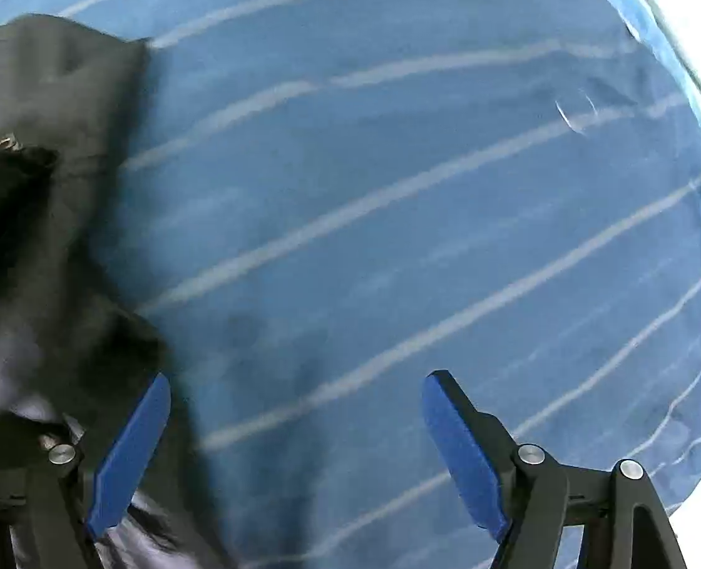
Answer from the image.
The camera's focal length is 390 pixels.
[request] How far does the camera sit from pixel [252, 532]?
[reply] 15.7 centimetres
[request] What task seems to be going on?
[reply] The gripper seems to be handling or approaching dark fabric on a striped cloth surface.
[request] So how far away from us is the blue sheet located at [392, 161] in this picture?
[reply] 17.6 centimetres
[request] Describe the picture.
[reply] A gripper with blue pads is held over a blue cloth with pale stripes, with dark crumpled fabric along the left side.
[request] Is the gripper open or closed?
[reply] The gripper is open.
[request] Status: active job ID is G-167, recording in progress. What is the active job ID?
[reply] The active job ID is G-167.
